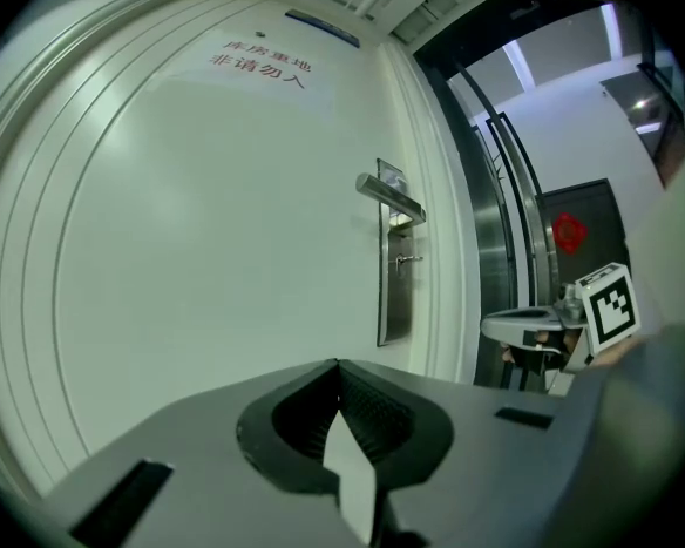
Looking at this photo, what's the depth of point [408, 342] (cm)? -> 29.8
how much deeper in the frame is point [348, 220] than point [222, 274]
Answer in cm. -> 9.1
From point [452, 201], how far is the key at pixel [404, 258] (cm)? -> 20.1
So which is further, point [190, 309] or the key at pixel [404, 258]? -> key at pixel [404, 258]
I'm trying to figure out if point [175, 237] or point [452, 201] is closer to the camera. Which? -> point [175, 237]
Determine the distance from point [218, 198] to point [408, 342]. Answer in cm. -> 35.8
